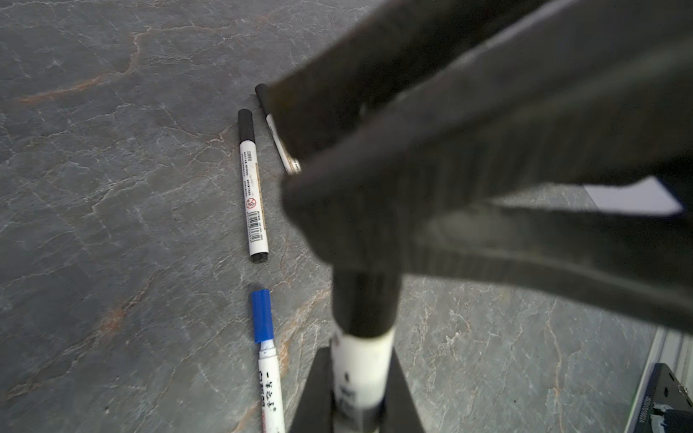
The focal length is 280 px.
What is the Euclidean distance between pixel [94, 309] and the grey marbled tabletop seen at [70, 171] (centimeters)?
9.5

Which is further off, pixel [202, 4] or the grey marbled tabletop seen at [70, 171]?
pixel [202, 4]

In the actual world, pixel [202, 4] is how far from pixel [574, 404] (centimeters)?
58.2

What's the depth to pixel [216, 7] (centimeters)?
30.9

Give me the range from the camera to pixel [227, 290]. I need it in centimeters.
21.8

